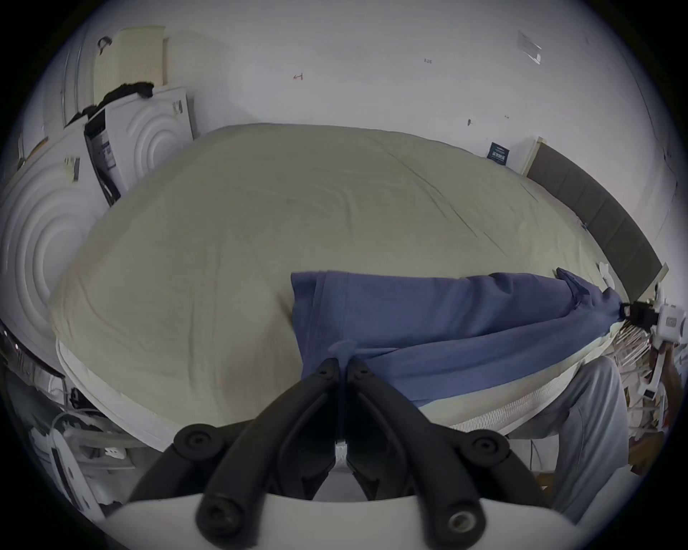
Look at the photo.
Query: distance from the spot at [466, 220] to the spot at [182, 177], in cm? Round it.
Result: 65cm
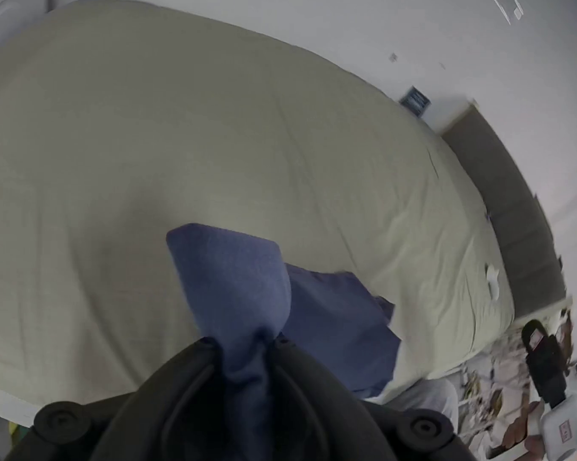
Query: distance from the spot at [112, 278] to the spot at [91, 339], in cm? Round it.
Result: 7cm
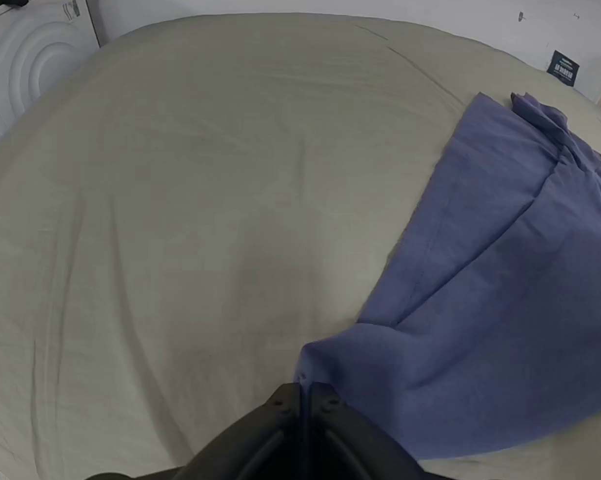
Query: distance from the spot at [279, 370] to the spot at [147, 235], in cm? Round it.
Result: 11cm
